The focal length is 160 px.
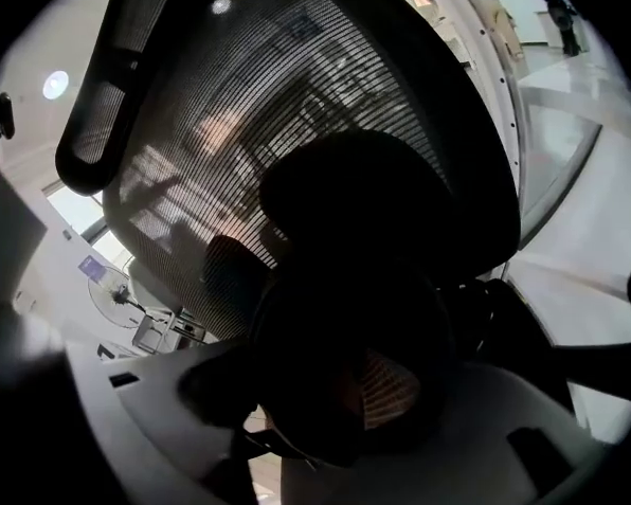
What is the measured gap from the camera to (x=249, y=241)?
0.156m

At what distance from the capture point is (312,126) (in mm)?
104

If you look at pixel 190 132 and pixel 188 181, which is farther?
pixel 188 181

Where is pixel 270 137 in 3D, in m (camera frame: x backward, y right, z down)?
(-0.110, -0.035, -0.092)

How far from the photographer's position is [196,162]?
0.403ft

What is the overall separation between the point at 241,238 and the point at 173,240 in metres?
0.116

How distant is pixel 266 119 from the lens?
0.103 metres

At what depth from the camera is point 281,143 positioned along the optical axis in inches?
4.40

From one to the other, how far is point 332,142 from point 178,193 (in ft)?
0.555

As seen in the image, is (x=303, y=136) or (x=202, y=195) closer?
(x=303, y=136)

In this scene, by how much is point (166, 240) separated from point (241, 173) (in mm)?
159

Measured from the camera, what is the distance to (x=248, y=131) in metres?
0.108

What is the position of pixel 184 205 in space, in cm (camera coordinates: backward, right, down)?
(-14.6, -14.6, -5.4)

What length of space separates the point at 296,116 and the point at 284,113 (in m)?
0.010

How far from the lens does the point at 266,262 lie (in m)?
0.165

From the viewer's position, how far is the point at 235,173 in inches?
4.95

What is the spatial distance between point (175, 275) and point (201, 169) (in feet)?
0.584

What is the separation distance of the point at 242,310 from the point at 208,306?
0.069m

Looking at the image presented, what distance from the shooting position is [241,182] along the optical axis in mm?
129

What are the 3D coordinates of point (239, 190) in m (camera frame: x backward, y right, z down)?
(-0.133, -0.069, -0.058)

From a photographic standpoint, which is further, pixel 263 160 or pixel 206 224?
pixel 206 224
